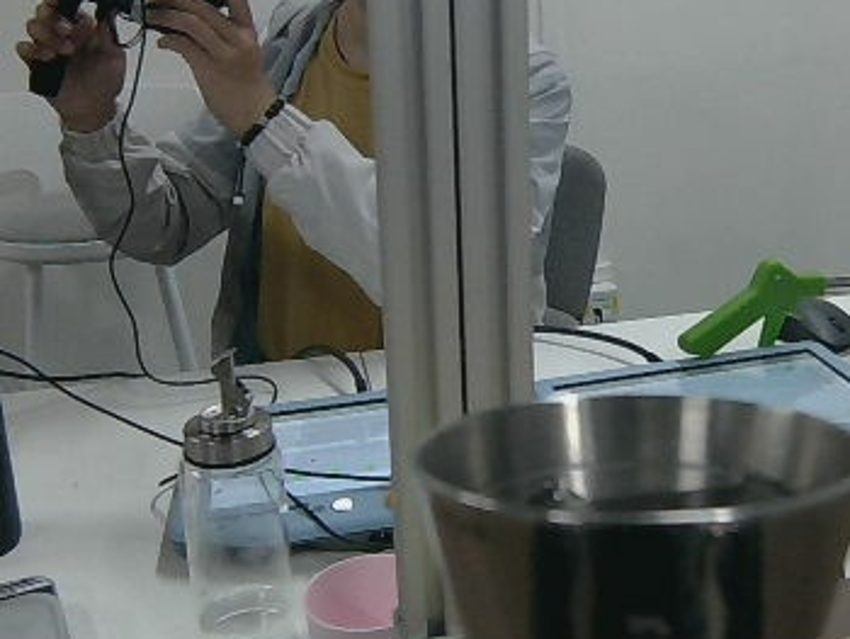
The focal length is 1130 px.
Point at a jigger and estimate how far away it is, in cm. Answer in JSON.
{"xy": [644, 547], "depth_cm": 9.6}
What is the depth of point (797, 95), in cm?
266.7
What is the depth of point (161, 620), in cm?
75.3
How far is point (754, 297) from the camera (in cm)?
107.5
